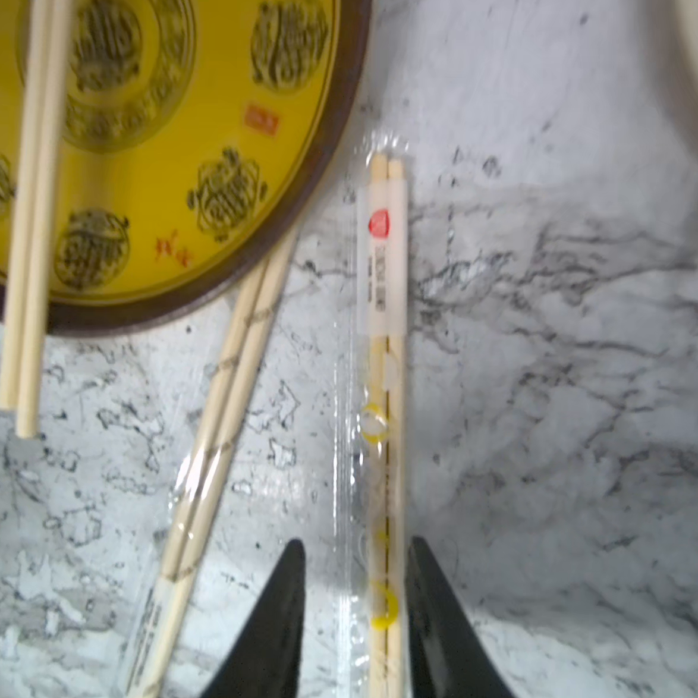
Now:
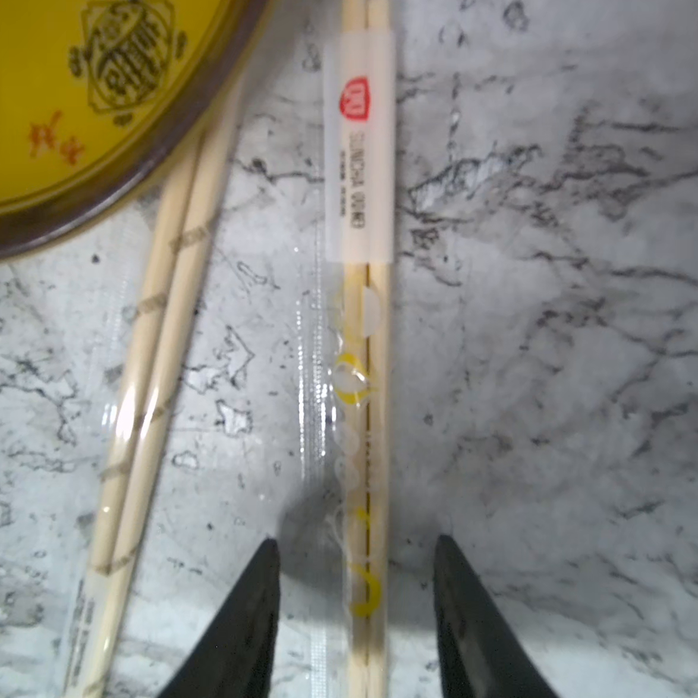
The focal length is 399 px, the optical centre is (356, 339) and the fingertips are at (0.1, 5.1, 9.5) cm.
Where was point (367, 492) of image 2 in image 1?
[386, 517]
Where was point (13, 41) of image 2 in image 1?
[151, 185]
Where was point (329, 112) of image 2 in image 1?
[361, 231]
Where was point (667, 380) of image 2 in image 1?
[629, 430]
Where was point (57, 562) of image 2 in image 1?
[132, 572]
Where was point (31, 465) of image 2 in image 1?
[122, 488]
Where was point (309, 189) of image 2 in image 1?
[345, 281]
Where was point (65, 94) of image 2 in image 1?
[181, 219]
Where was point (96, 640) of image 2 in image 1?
[158, 642]
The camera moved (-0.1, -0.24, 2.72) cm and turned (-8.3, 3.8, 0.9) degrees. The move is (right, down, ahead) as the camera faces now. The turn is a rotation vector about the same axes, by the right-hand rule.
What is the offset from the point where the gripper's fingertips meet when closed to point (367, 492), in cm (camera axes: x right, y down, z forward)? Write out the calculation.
Same point in image 1: (386, 517)
Lens distortion: small, but non-square pixels can throw off triangulation
Estimated depth ~ 9.3 cm
Right of the camera ~ 0.3 cm
Down from the camera ~ 3.3 cm
From the fingertips = (right, down, depth) - fingertips = (0.3, 3.3, 9.3) - (0.1, 5.1, 9.5) = (0.2, -1.8, -0.2) cm
Between the fingers? maybe
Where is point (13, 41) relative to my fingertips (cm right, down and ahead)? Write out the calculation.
Same point in image 1: (151, 185)
Lens distortion: small
Corrected for the turn = (151, 185) rotated by (8.3, -3.8, -0.9) degrees = (97, 110)
Parallax in x = 97 - 13 = 84 px
Pixels from centre = 97 - 356 = -259 px
Depth = (focal length * move right - pixels from centre * move ahead) / parallax = (399 * (-0.1) - (-259) * 2.72) / 84 = (-39.9 - (-704.48)) / 84 = 664.58 / 84 = 7.9 cm
Right of the camera ~ -6.8 cm
Down from the camera ~ -5.5 cm
From the fingertips = (right, down, depth) - fingertips = (-6.8, -5.5, 7.9) - (0.1, 5.1, 9.5) = (-6.9, -10.6, -1.6) cm
Between the fingers? no
